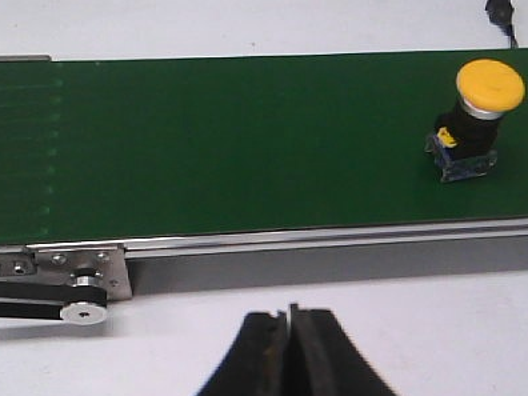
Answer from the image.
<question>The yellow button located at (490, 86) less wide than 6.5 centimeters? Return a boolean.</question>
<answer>true</answer>
